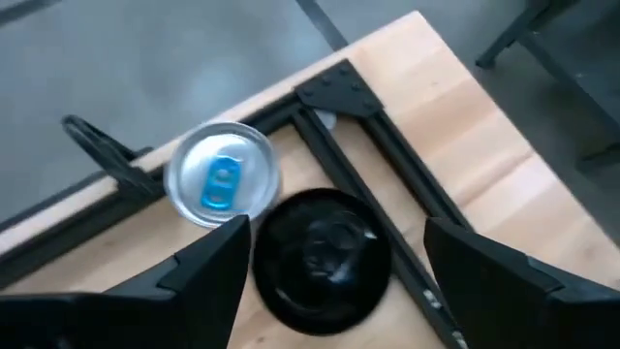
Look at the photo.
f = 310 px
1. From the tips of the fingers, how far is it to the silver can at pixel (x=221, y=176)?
about 7.0 cm
